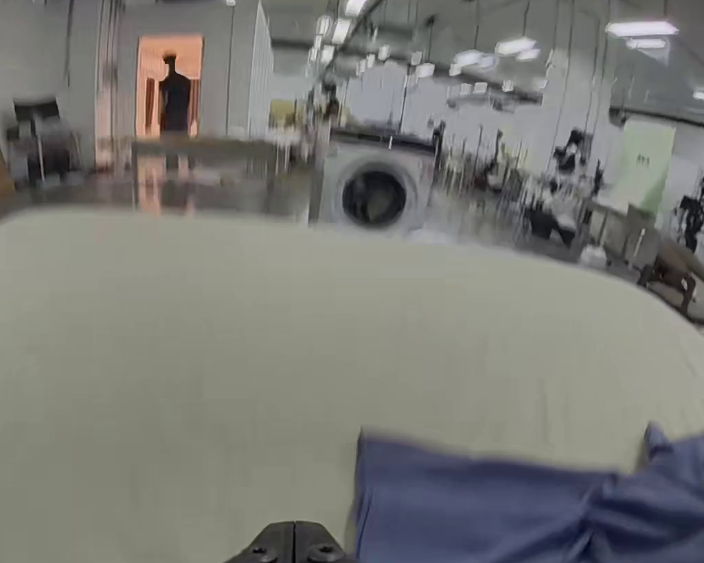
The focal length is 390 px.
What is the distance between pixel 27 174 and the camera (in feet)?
13.722

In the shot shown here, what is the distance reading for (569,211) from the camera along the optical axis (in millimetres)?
4941

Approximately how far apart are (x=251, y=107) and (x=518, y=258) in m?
6.428

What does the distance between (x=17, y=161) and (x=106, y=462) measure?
6242mm

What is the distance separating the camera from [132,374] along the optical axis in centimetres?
32.6

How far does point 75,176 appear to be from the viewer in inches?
188.52

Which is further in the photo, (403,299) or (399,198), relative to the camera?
(399,198)

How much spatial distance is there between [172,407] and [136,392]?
0.138 ft

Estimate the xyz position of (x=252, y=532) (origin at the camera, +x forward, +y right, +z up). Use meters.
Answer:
(0.207, -0.061, -0.160)

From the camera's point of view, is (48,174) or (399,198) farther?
(48,174)

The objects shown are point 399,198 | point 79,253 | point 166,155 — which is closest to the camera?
point 79,253

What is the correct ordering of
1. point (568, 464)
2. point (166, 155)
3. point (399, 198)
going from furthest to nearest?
point (399, 198)
point (166, 155)
point (568, 464)

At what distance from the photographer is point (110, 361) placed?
33.6 centimetres

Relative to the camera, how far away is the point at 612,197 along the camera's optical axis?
4970 millimetres

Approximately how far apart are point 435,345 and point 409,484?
238mm

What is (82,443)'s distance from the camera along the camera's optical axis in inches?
9.21

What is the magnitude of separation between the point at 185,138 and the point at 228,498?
1.838 m

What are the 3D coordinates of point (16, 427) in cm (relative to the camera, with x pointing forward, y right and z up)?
(22.4, -27.8, -11.1)

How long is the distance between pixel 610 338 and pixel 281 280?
0.619 metres

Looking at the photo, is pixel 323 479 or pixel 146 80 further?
pixel 146 80

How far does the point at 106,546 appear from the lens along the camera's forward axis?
166 millimetres

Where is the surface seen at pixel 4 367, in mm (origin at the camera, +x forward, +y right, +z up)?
(284, -356, -73)

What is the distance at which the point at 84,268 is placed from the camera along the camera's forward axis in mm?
533
